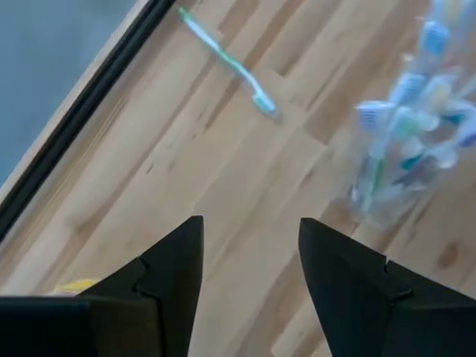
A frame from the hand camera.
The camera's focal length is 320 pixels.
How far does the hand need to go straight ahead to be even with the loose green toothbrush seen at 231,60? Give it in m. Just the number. 0.342
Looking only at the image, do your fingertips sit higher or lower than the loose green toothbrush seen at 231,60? Lower.
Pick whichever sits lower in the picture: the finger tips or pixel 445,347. Pixel 445,347.
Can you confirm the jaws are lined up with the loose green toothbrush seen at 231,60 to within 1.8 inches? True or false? False.
